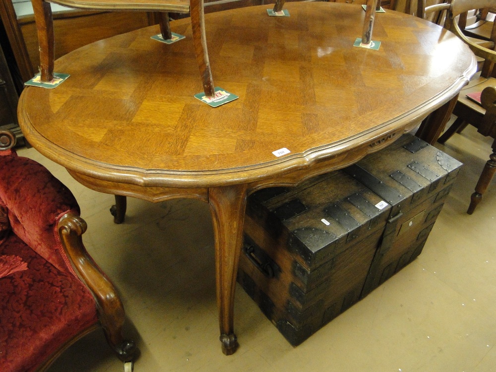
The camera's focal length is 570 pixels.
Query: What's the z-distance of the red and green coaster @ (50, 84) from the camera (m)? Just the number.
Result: 1.67
